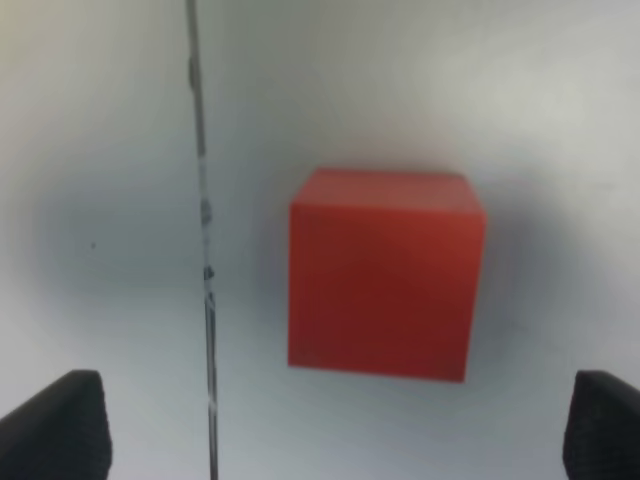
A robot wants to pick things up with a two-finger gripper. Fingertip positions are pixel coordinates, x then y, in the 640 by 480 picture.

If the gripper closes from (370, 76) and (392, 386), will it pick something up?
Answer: Yes

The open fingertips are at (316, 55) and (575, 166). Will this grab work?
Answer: No

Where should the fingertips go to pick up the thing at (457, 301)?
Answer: [[259, 239], [507, 253]]

